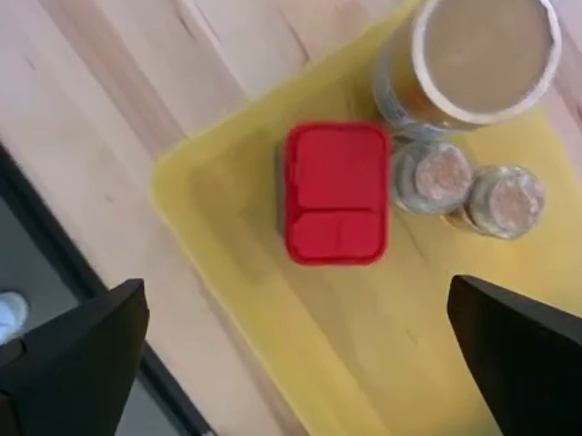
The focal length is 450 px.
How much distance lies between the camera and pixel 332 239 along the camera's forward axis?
0.669 feet

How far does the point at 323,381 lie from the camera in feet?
0.971

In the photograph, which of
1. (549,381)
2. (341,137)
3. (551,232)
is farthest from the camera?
(551,232)

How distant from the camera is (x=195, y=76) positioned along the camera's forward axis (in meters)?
0.272

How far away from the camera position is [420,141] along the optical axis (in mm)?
236

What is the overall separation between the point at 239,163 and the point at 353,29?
108mm

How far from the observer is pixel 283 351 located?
0.292 metres

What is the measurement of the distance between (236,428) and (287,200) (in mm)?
177

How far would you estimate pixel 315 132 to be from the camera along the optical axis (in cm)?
19.9

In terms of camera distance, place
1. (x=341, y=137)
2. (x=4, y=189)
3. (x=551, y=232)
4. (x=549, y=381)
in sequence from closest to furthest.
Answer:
(x=549, y=381)
(x=341, y=137)
(x=4, y=189)
(x=551, y=232)

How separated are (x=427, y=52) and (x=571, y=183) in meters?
0.188

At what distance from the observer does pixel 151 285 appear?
28.0 cm

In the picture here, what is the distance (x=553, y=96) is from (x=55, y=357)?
12.61 inches

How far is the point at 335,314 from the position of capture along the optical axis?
29.3cm

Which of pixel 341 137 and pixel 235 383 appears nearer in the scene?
pixel 341 137

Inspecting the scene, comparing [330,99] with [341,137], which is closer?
[341,137]

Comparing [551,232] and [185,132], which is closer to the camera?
[185,132]

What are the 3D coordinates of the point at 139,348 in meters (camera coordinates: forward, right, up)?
(0.099, -0.034, -0.030)

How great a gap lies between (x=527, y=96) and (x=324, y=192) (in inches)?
3.44

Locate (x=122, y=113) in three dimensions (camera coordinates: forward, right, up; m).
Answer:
(0.270, -0.103, 0.064)

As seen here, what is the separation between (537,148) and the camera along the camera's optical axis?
0.295m

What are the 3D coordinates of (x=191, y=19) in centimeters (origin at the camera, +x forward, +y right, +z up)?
(26.9, -6.0, 12.0)

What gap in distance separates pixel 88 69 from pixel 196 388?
21.3 cm
